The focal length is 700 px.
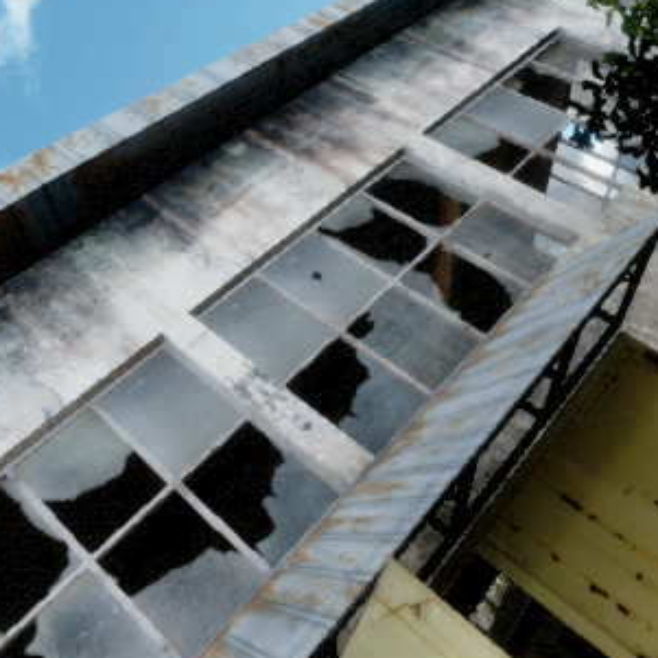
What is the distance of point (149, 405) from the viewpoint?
11.7m

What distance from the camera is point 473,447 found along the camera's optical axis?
469 centimetres

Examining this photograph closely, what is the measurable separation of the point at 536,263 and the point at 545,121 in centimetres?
332

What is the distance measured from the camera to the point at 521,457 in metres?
6.35

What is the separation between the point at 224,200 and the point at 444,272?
6.32 m

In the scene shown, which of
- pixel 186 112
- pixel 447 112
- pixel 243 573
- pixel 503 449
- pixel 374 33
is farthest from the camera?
pixel 243 573

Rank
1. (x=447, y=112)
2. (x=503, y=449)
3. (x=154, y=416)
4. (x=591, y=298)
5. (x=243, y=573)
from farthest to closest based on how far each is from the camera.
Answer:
(x=243, y=573), (x=154, y=416), (x=447, y=112), (x=503, y=449), (x=591, y=298)

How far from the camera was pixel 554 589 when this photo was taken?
5.64 metres

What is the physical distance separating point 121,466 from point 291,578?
7.39 meters

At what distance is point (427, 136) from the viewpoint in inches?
374

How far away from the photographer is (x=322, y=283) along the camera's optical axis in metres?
13.7

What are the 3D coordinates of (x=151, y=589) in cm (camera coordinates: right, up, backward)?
(-364, -531, -1521)

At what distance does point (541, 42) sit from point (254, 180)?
214 inches

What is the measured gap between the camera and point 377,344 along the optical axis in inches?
655

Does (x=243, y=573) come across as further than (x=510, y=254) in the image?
Yes

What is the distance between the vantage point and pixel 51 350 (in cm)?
732

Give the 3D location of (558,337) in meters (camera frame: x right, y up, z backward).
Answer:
(1.75, -0.05, -5.26)

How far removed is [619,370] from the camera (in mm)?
6826

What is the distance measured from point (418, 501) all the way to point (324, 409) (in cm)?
1107

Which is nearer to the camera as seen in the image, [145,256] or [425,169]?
[145,256]

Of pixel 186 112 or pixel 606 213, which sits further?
pixel 186 112

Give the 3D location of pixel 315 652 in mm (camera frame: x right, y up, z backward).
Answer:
(-62, -1776, -4068)

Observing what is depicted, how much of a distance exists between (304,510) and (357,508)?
48.4ft
